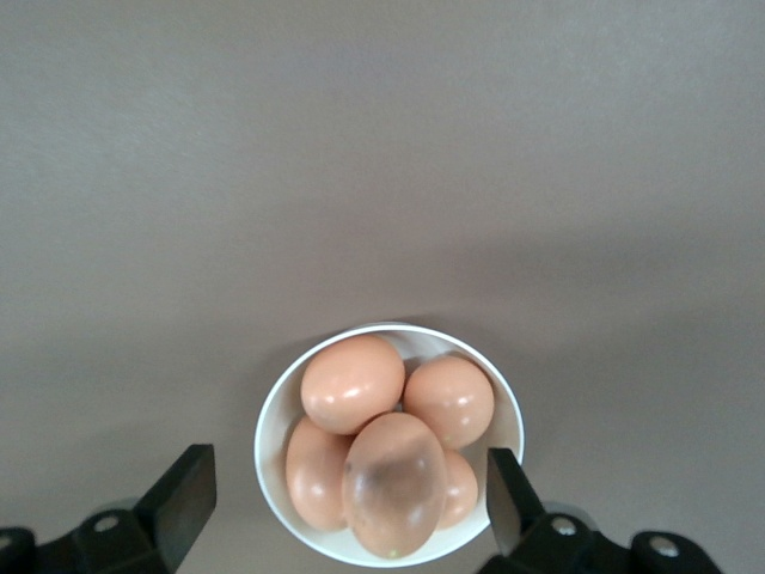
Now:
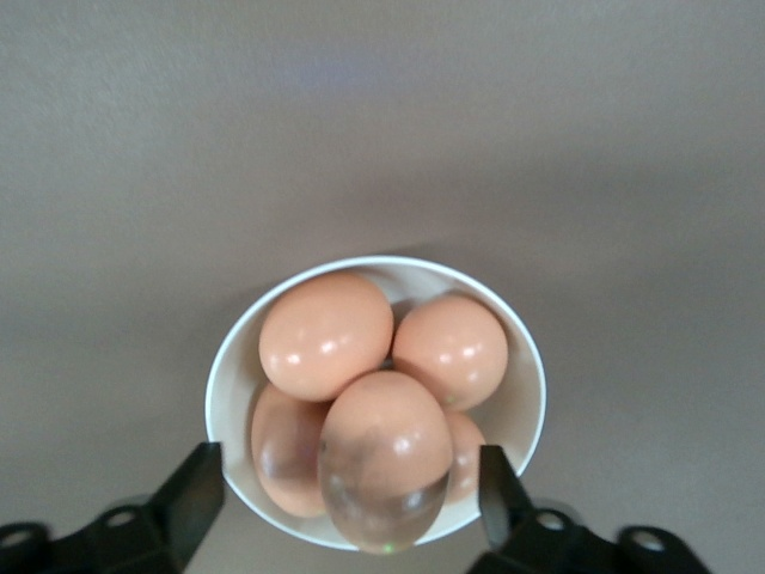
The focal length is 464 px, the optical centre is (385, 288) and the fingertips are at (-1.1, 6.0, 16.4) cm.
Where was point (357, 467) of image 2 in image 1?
[374, 484]
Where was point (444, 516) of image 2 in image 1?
[435, 539]
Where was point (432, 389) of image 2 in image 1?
[433, 428]
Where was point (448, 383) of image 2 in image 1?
[446, 425]
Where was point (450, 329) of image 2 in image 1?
[448, 382]
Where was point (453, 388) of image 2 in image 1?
[449, 429]
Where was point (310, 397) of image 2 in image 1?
[338, 431]
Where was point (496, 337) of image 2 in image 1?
[485, 391]
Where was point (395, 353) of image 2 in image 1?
[405, 399]
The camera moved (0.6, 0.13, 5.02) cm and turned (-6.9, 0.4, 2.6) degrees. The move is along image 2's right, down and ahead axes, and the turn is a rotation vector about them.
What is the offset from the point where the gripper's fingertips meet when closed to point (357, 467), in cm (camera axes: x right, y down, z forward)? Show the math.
Same point in image 1: (374, 484)
Lens distortion: small
With the camera's turn undone = (374, 484) rotated by (6.9, -0.4, -2.6) degrees = (379, 421)
Shift in y = 421 - 467 = -46 px
Pixels from centre = 421 - 288 = 133 px
Depth = (focal length × move down - pixels from centre × move ahead) / shift = (464 × 0.13 - 133 × 5.02) / (-46) = (60.32 - 667.66) / (-46) = -607.34 / (-46) = 13.2 cm
Right of the camera = (x - centre x) × depth / focal length = (357 - 385) × 13.2 / 464 = -0.8 cm
Down from the camera = (y - centre y) × depth / focal length = (467 - 288) × 13.2 / 464 = 5.1 cm
Offset = (right, down, depth) - fingertips = (-0.8, 5.1, 13.2) - (-1.1, 6.0, 16.4) = (0.3, -0.9, -3.2) cm
Is that point where the fingertips would close? maybe
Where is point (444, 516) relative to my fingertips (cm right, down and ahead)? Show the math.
Same point in image 1: (435, 539)
Lens distortion: small
With the camera's turn undone = (435, 539) rotated by (6.9, -0.4, -2.6) degrees = (439, 468)
Shift in y = 468 - 516 = -48 px
Pixels from centre = 468 - 288 = 180 px
Depth = (focal length × move down - pixels from centre × move ahead) / shift = (464 × 0.13 - 180 × 5.02) / (-48) = (60.32 - 903.6) / (-48) = -843.28 / (-48) = 17.6 cm
Right of the camera = (x - centre x) × depth / focal length = (444 - 385) × 17.6 / 464 = 2.2 cm
Down from the camera = (y - centre y) × depth / focal length = (516 - 288) × 17.6 / 464 = 8.6 cm
Offset = (right, down, depth) - fingertips = (2.2, 8.6, 17.6) - (-1.1, 6.0, 16.4) = (3.3, 2.6, 1.2) cm
Is that point where the fingertips would close? no
